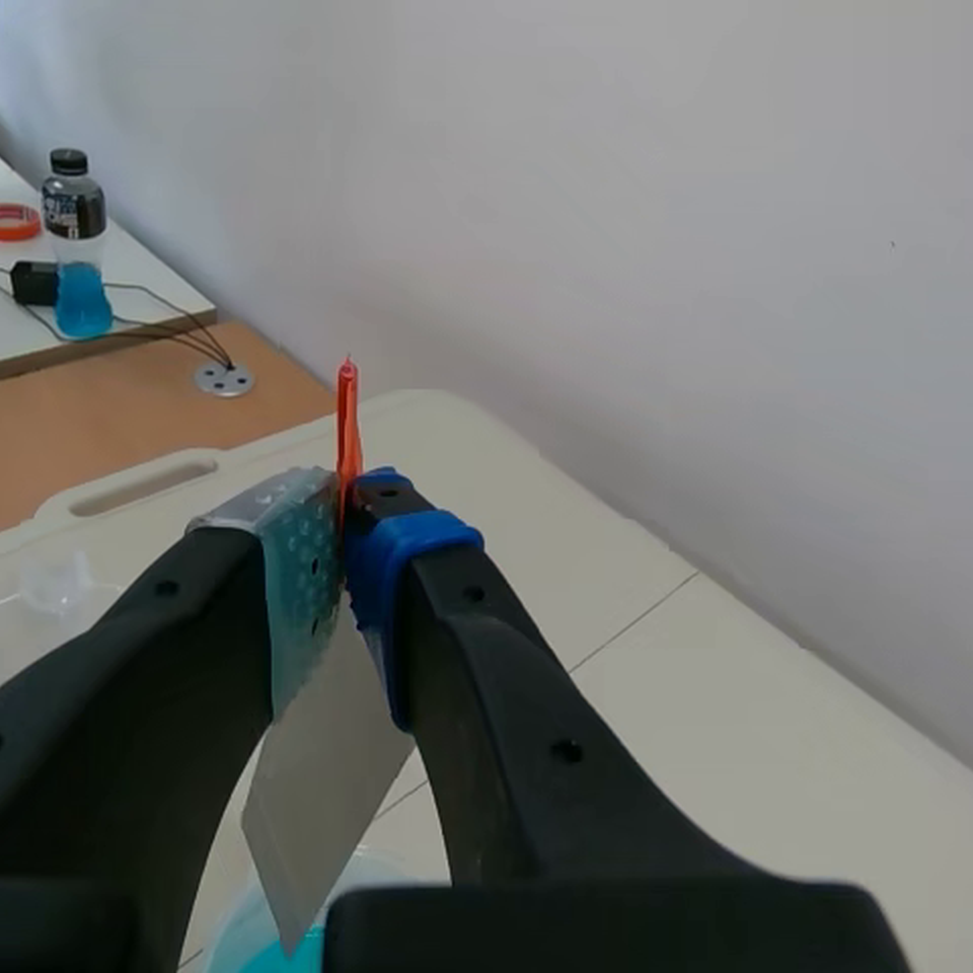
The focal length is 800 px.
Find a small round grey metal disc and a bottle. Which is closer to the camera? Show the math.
Small round grey metal disc: at (217, 380), depth: about 101.3 cm
Bottle: at (73, 201), depth: about 90.0 cm
Depths: 90.0 < 101.3
Closer: bottle
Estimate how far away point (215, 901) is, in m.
0.341
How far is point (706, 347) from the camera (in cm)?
64.6
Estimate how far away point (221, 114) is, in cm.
99.2
